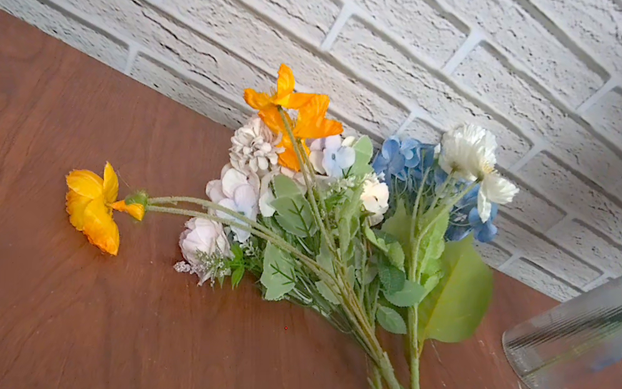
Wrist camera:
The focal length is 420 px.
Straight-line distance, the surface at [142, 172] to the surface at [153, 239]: 0.071 m.
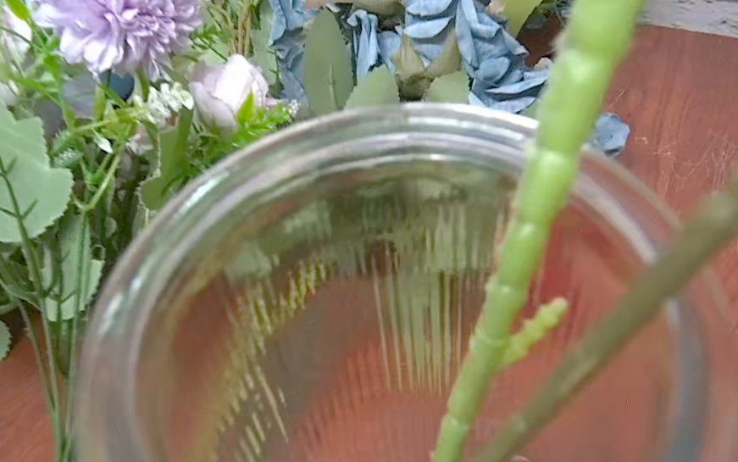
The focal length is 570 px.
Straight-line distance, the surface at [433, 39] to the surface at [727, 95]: 0.260 m.
